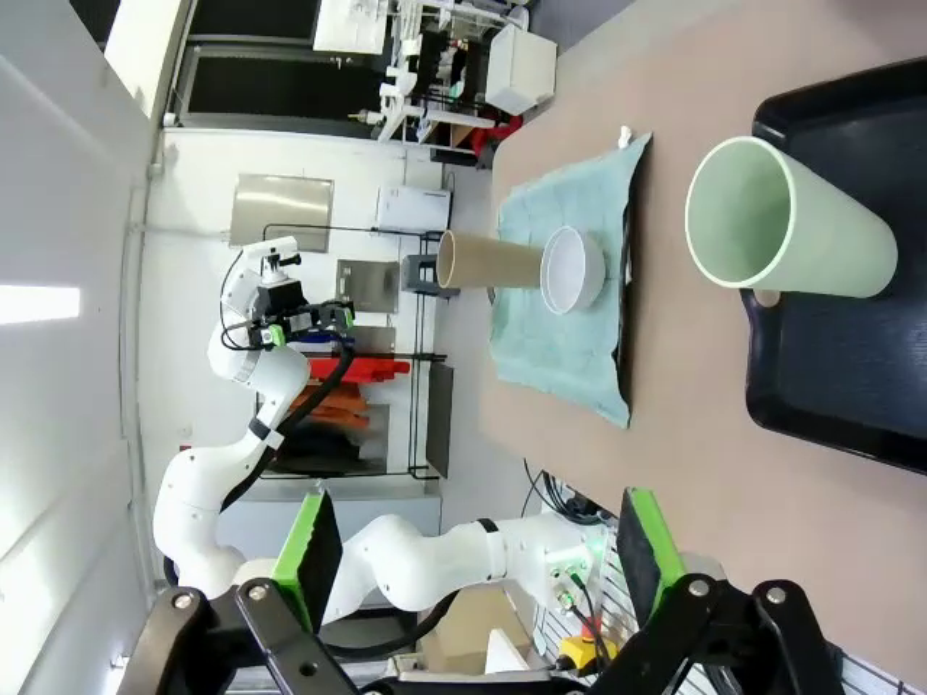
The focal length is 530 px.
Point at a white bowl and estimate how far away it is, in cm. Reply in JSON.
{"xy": [572, 267], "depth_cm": 67.8}
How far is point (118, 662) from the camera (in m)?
2.415
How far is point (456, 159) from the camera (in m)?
3.588
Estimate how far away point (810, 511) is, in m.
0.358
